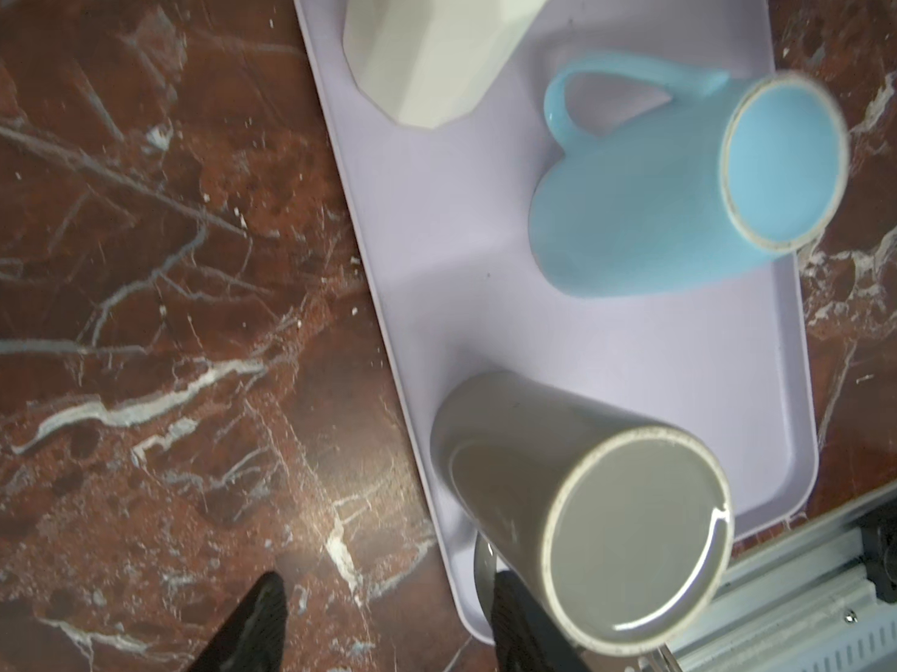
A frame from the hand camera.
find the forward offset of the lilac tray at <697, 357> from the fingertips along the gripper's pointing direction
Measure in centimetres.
17.9 cm.
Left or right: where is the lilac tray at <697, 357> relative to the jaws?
Right.
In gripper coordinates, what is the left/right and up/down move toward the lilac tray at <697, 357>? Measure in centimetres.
Right by 20.7 cm and down by 3.1 cm.
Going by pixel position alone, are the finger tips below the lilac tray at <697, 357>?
Yes.
